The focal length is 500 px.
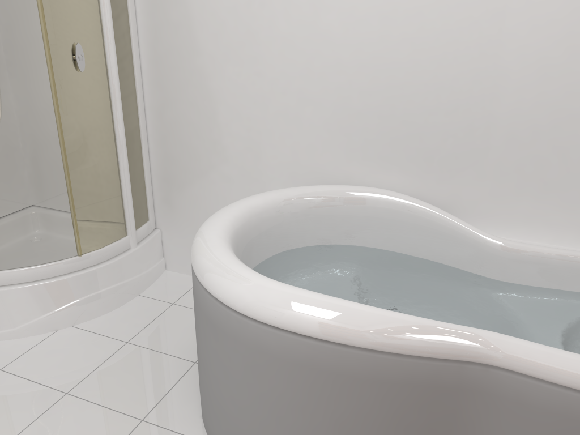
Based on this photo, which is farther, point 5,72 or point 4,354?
point 5,72

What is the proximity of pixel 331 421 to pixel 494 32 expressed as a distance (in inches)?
54.5

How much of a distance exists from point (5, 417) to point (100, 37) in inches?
57.4

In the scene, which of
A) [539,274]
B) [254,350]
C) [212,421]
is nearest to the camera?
[254,350]

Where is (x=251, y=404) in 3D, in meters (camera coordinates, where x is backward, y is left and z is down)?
(-1.35, 0.10, 0.50)

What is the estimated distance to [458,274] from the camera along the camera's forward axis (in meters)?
1.79

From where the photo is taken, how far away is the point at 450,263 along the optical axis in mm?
1855

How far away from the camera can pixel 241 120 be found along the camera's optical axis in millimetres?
2226

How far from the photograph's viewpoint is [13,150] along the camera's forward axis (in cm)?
275

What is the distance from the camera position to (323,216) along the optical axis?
198cm

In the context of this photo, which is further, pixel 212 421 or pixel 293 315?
pixel 212 421

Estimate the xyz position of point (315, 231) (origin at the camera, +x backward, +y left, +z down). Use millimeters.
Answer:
(-1994, -102, 57)

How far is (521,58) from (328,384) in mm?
1292

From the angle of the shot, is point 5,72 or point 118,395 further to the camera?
point 5,72

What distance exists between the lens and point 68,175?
2.04 meters

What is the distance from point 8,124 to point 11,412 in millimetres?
1607

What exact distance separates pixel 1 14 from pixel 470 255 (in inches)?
98.5

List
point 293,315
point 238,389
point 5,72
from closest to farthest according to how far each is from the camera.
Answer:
point 293,315
point 238,389
point 5,72

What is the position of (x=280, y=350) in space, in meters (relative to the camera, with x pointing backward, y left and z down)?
(-1.23, 0.02, 0.33)

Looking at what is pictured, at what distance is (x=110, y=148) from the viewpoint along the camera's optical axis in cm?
219

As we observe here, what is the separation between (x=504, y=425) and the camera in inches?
48.7

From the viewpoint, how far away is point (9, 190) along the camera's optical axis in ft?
9.05

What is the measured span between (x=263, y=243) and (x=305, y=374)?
698mm
